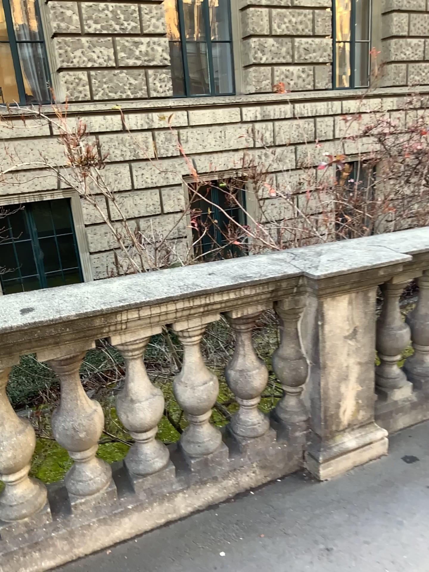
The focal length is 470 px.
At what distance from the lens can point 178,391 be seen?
200 cm

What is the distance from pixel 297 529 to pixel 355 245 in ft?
4.15

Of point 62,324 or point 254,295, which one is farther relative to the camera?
point 254,295

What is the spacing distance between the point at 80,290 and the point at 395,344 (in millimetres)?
1651

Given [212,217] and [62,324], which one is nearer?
[62,324]

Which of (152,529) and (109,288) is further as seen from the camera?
(152,529)

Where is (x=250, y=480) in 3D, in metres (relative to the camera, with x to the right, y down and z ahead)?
(0.17, 0.92, 2.18)

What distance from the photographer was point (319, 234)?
2.32m

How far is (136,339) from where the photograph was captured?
1818 millimetres

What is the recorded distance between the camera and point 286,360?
223cm

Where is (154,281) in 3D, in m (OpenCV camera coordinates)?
(-0.23, 0.01, 1.82)

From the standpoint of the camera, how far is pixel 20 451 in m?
1.72

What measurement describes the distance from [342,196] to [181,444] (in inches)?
58.3

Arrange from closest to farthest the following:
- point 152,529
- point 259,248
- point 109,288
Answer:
point 109,288
point 152,529
point 259,248

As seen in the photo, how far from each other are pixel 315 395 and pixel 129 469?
0.89 m

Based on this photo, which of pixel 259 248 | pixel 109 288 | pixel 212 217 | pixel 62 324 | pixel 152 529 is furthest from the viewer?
pixel 212 217

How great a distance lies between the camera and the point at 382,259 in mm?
2023

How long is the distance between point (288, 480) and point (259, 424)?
1.04ft

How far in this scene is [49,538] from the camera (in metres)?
1.81

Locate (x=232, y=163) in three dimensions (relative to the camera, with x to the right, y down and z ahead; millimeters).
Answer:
(126, -783, 3172)

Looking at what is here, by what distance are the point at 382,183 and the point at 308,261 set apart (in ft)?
3.41

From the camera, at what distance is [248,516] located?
6.67ft

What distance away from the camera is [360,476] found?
224 centimetres
